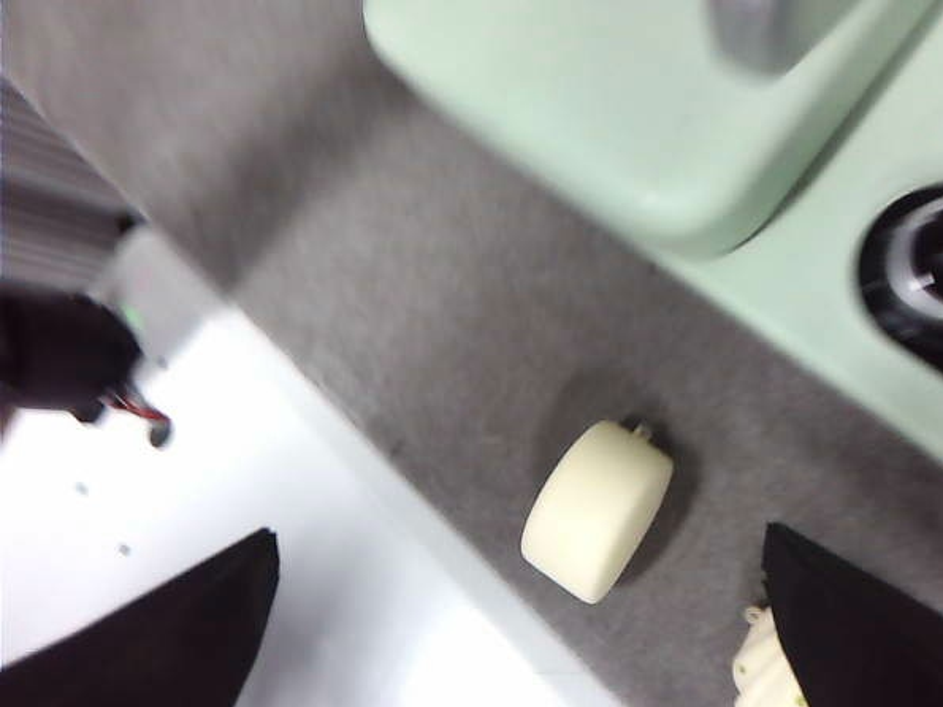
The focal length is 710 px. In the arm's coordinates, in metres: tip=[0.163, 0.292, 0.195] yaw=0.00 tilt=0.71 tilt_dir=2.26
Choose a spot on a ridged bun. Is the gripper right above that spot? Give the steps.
Ridged bun: at (775, 699)
Going straight down, the gripper lands at: (731, 522)
Error right in the image ≈ 0.016 m
Error up in the image ≈ -0.056 m
Image right, in the arm's axes = (cos(yaw), sin(yaw)) = (cos(0.00), sin(0.00)) = (1.000, 0.000)
Image up, in the arm's axes = (-sin(yaw), cos(yaw)) = (0.000, 1.000)
Move = error right × image right + error up × image up = 0.016 × (1.000, 0.000) + (-0.056) × (0.000, 1.000) = (0.016, -0.056) m
Goal = tip + move = (0.163, 0.292) + (0.016, -0.056) = (0.179, 0.236) m
Distance to move = √(0.016² + (-0.056)²) = 0.058 m
Lined up (within 0.02 m)? 0.058 ≥ 0.02, so no
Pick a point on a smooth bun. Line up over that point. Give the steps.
Smooth bun: at (596, 509)
Going straight down, the gripper lands at: (731, 522)
Error right in the image ≈ -0.036 m
Error up in the image ≈ 0.004 m
Image right, in the arm's axes = (cos(yaw), sin(yaw)) = (cos(0.00), sin(0.00)) = (1.000, 0.000)
Image up, in the arm's axes = (-sin(yaw), cos(yaw)) = (0.000, 1.000)
Move = error right × image right + error up × image up = -0.036 × (1.000, 0.000) + 0.004 × (0.000, 1.000) = (-0.036, 0.004) m
Goal = tip + move = (0.163, 0.292) + (-0.036, 0.004) = (0.127, 0.296) m
Distance to move = √((-0.036)² + 0.004²) = 0.036 m
Lined up before the move (within 0.02 m)? 0.036 ≥ 0.02, so no
